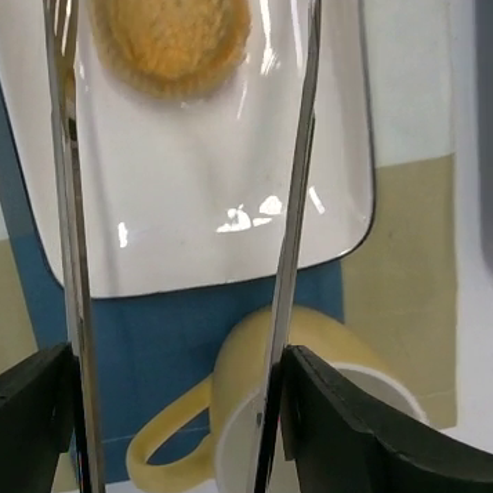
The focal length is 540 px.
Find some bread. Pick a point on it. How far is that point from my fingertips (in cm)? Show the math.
Where the fingertips would meet: pixel (177, 355), depth ≈ 14.9 cm
Bread: pixel (167, 21), depth ≈ 20.4 cm
Ahead = object depth - fingertip depth = 20.4 - 14.9 = 5.5 cm
Right of the fingertips ≈ -0.6 cm
Down from the fingertips ≈ -11.9 cm
Straight-line distance = √(ahead² + right² + down²) = √(5.5² + (-0.6)² + (-11.9)²) = 13.1 cm
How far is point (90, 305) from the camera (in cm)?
27.3
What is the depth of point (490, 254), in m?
0.282
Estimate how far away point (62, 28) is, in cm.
23.0
